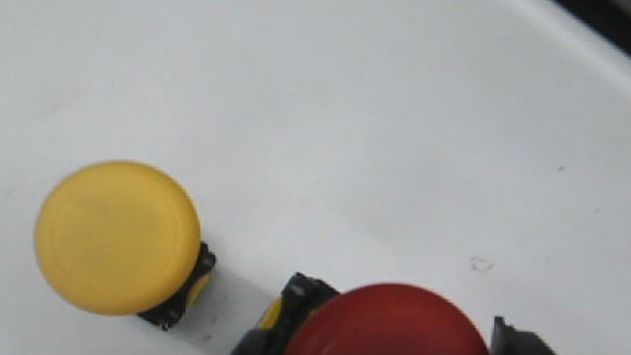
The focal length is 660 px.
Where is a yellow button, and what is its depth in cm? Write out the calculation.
Pixel: (118, 229)
Opposite edges: (117, 161), (117, 313)
Size in the image = 313 - 161 = 152 px
Real size ≈ 3.8 cm
Distance = focal length * real size / size in the image = 660 * 3.8 / 152 = 16.5 cm
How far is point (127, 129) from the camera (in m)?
0.242
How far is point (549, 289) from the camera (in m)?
0.271
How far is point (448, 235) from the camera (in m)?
0.265
